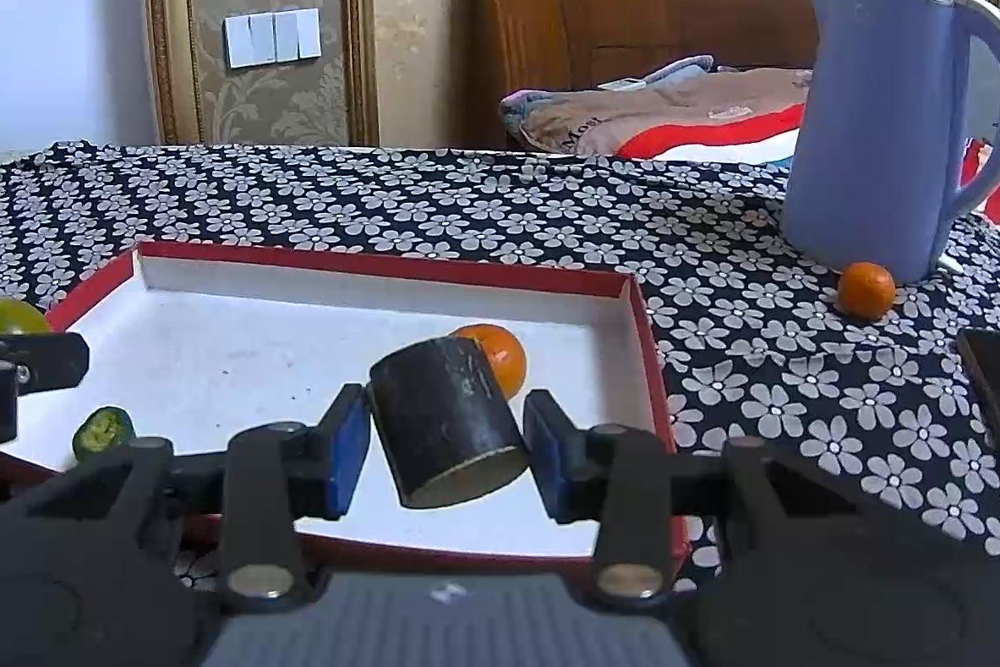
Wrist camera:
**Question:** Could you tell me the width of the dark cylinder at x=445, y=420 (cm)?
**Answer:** 2.8 cm

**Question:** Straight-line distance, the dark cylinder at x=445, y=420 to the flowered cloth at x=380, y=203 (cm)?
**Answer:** 42.7 cm

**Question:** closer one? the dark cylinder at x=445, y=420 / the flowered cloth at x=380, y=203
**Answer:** the dark cylinder

